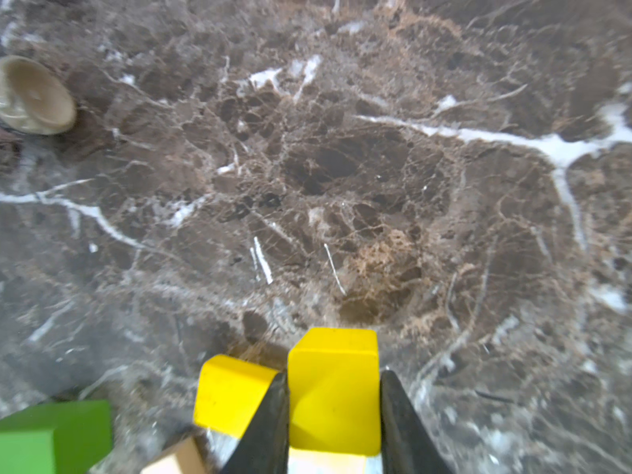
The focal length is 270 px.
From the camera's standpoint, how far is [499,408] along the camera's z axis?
0.400ft

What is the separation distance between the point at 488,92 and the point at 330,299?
0.128 m

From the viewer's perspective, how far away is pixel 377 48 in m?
0.143

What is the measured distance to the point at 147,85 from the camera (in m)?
0.179

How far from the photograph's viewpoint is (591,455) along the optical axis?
0.112 m

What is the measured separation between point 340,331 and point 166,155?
149 mm

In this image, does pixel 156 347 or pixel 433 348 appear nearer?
pixel 433 348

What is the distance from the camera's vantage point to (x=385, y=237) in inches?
5.44

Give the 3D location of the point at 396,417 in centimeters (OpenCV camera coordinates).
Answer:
(2.2, 4.6, 7.1)

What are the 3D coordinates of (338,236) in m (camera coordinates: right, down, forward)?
(0.013, -0.001, 0.145)

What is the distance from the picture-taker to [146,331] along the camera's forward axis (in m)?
0.172

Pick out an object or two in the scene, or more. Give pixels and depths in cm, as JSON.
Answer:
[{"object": "yellow block", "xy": [333, 394], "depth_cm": 8.4}]

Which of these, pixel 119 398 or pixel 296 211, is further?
pixel 119 398

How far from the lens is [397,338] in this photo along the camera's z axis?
13.5cm

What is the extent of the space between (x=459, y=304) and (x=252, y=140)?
0.462 ft

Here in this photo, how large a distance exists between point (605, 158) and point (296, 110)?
15.5 cm

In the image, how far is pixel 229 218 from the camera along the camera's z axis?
0.161 meters

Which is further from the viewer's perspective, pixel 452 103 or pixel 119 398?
pixel 119 398
